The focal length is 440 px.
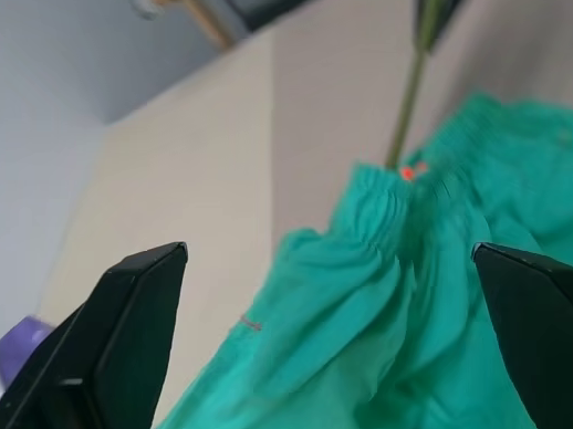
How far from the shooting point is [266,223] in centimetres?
41.5

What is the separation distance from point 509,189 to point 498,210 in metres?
0.015

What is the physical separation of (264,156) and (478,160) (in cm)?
24.7

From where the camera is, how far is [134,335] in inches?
2.76

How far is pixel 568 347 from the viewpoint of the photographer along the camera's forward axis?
0.071 meters

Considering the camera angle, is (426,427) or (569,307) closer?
(569,307)

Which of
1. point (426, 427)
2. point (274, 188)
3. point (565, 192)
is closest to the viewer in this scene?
point (426, 427)

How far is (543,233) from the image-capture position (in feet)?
0.814

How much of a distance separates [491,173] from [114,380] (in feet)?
0.895

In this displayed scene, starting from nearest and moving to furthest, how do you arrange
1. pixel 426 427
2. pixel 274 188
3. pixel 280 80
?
pixel 426 427 < pixel 274 188 < pixel 280 80

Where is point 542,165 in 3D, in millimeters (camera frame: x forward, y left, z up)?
(267, -158, 30)

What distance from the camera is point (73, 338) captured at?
0.064 m

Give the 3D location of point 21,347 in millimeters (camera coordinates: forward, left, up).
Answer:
(451, 282, -142)

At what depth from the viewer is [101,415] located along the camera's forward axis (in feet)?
0.200

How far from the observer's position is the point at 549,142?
0.274 m

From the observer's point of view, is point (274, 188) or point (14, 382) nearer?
point (14, 382)

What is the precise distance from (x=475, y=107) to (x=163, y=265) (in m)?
0.292

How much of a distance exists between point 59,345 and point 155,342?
0.76 inches

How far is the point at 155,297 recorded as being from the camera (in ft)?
0.263

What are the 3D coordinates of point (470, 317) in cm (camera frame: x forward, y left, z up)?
(22.1, -9.5, -5.4)

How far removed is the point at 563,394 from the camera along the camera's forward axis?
0.236 feet

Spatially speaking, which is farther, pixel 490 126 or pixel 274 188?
pixel 274 188

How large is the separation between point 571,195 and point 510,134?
0.200 ft
